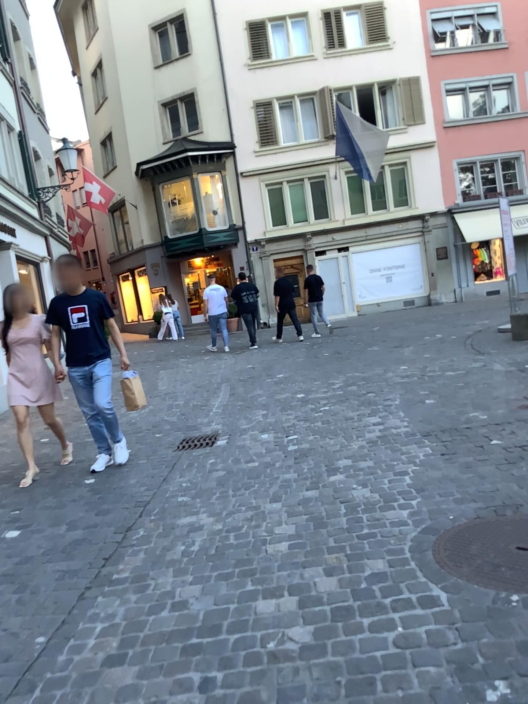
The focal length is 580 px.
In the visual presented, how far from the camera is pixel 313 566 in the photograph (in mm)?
2604

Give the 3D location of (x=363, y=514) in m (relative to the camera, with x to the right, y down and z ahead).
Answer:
(0.53, 0.89, 3.06)

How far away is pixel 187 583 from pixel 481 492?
5.28 ft

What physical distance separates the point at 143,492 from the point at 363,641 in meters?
2.37

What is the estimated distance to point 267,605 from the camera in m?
2.36

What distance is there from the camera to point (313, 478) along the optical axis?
12.4 feet

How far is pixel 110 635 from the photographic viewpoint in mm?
2332

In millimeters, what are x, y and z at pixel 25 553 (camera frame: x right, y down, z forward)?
(-1331, 1166, 3271)

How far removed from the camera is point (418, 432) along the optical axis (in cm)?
438

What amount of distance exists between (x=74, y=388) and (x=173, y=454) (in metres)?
0.99

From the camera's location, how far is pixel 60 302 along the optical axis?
4.68 meters

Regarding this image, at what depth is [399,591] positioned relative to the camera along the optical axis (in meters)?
2.28

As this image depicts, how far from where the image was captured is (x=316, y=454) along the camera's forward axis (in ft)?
14.2

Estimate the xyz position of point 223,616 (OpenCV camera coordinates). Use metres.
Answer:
(-0.16, 1.08, 2.33)

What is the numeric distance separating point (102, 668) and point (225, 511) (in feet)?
4.66

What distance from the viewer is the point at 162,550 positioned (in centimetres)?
307

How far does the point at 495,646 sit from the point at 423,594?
0.38m

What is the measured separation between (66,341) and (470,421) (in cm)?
321
